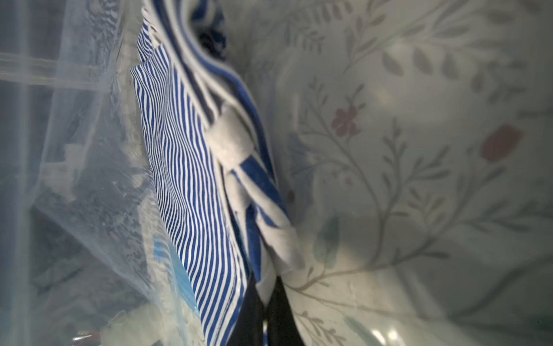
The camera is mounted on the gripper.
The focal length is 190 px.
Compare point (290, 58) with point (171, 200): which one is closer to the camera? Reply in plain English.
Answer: Point (290, 58) is closer to the camera.
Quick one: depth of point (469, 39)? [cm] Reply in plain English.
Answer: Its depth is about 5.8cm.
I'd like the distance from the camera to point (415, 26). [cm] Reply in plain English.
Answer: 6.7cm, roughly.
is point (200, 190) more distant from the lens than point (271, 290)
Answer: yes
